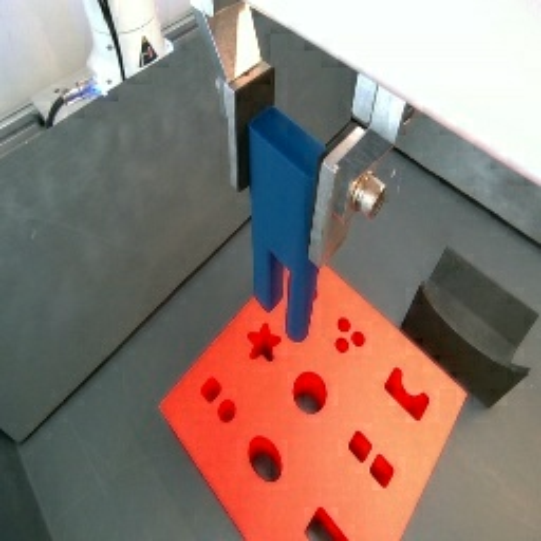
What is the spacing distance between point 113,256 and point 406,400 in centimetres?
36.7

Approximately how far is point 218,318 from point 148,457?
5.91 inches

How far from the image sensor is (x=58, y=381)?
386 mm

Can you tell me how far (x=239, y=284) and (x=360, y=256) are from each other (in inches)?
7.03

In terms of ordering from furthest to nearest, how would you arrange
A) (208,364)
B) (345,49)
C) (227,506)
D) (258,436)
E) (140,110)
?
(140,110), (208,364), (258,436), (227,506), (345,49)

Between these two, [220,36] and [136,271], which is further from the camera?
[136,271]

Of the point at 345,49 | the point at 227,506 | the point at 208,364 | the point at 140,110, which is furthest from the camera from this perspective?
the point at 140,110

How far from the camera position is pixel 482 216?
514 millimetres

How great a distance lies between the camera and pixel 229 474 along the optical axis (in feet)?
1.021

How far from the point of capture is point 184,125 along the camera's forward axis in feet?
1.503

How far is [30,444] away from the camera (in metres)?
0.374

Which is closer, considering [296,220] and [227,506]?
[296,220]

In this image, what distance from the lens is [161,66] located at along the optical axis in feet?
1.431

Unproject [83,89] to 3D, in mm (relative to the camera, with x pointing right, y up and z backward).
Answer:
(-347, 264, -630)

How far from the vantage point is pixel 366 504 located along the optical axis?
297mm

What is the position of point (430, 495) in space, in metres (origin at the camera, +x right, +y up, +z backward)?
(0.173, -0.174, -0.342)

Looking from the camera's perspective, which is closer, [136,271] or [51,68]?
[136,271]

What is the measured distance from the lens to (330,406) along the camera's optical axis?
1.107 ft

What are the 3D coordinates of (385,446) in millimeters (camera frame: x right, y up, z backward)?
(118, -127, -319)

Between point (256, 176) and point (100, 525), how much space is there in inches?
13.24

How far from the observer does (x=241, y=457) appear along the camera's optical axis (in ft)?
1.042

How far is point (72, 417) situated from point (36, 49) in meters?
0.632

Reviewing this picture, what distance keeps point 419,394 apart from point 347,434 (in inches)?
3.36
